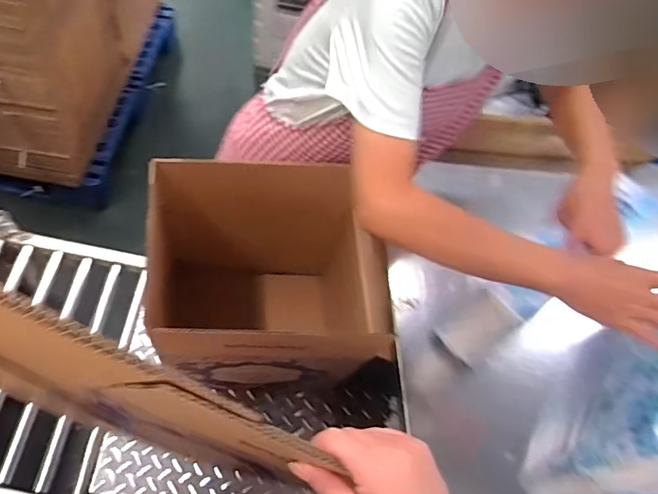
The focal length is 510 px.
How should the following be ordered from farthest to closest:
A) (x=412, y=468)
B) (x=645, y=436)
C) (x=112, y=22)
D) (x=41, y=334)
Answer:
1. (x=112, y=22)
2. (x=41, y=334)
3. (x=645, y=436)
4. (x=412, y=468)

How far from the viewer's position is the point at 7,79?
4.373 ft

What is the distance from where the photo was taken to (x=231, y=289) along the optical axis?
109.8cm

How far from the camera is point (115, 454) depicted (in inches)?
37.06

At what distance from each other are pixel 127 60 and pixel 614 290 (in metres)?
1.960

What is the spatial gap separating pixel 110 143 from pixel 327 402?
4.345ft

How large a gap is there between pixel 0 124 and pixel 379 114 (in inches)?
55.50

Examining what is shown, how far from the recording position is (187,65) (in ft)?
7.741

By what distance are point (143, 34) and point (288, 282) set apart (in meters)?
1.606

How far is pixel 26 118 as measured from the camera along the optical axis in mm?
1448

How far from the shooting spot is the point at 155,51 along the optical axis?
2239 millimetres

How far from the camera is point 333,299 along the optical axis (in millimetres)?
1073

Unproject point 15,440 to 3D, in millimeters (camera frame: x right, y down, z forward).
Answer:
(-627, 390, 915)

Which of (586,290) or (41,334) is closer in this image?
(586,290)

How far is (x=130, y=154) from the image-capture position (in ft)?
6.382

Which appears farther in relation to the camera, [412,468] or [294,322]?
[294,322]

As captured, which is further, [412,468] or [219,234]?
[219,234]

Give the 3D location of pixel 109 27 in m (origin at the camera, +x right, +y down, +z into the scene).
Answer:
(-0.812, -0.812, 1.801)

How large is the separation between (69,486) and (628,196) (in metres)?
1.115

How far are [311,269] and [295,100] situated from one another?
0.362 metres

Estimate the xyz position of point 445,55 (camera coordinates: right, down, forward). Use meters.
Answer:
(0.139, -0.239, 0.694)

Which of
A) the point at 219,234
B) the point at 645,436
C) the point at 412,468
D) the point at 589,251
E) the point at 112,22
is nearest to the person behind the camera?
the point at 412,468

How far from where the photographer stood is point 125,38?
1976 mm
